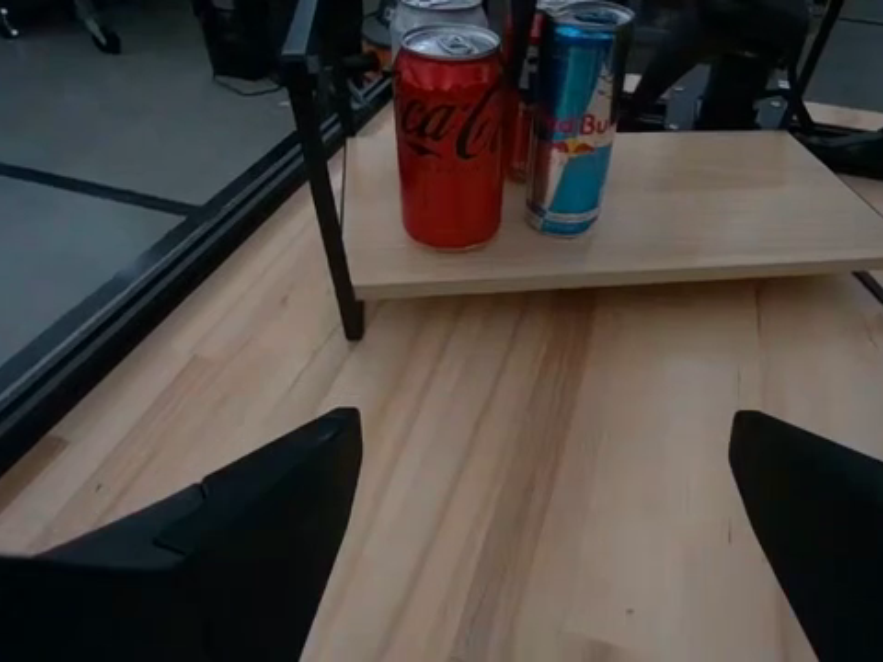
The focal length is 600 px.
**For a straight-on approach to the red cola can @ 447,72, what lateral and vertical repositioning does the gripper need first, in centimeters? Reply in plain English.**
3.7 centimeters left and 7.9 centimeters up should do it.

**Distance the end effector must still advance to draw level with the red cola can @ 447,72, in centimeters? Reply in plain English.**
The red cola can @ 447,72 is 24.0 centimeters ahead.

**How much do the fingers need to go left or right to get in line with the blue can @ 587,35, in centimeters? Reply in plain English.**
About 3.8 centimeters right.

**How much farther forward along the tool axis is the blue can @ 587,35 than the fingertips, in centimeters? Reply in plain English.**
Roughly 26.4 centimeters ahead of the tips.

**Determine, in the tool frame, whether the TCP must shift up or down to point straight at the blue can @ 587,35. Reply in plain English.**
In gripper coordinates, pointing straight at the blue can @ 587,35 requires the gripper to move up.

